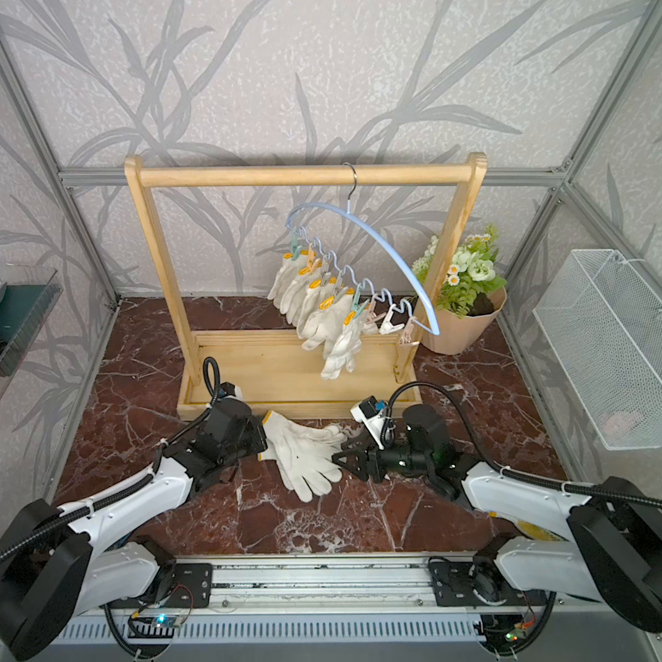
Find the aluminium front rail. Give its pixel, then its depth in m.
(268, 611), 0.730 m
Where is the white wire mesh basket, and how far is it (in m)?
(645, 385), 0.629 m
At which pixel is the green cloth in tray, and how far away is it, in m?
(8, 320), 0.738 m
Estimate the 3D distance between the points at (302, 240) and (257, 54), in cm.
45.1
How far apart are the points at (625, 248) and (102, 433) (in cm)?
117.6
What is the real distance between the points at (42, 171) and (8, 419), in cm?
54.8
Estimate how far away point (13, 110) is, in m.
0.825
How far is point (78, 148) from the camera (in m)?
0.921
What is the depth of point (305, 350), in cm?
94.5
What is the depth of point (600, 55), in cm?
79.2
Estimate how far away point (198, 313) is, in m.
1.200
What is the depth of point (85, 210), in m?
1.036
